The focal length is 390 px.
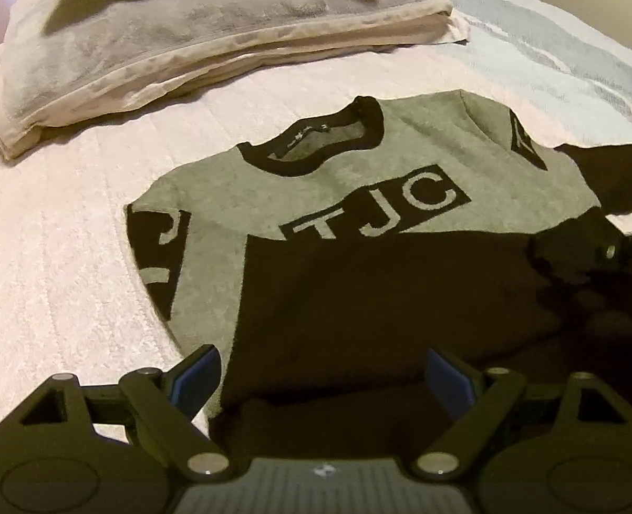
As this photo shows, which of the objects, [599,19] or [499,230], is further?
[599,19]

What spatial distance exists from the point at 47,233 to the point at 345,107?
1.053 feet

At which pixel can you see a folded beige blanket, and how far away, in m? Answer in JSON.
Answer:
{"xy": [208, 44], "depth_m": 0.406}

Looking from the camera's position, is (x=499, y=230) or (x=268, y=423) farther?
(x=499, y=230)

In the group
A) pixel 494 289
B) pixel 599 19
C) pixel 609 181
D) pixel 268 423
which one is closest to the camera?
pixel 268 423

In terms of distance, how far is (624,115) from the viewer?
481mm

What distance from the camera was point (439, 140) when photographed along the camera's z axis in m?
0.36

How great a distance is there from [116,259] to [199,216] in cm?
7.5

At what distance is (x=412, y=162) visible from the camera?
346 millimetres

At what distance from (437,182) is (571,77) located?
48.8cm

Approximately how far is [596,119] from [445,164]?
1.132 ft

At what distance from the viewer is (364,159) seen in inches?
13.52

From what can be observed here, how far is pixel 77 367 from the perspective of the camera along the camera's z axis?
0.720 feet

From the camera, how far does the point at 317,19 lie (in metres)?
0.46

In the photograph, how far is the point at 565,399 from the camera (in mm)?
73

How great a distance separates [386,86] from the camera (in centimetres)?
46.1

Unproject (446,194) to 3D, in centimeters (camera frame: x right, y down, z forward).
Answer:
(11.3, -5.5, 32.3)

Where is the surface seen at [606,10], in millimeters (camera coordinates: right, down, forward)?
(1321, -1149, 1142)

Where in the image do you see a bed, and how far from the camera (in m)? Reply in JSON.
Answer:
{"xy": [45, 249], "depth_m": 0.283}
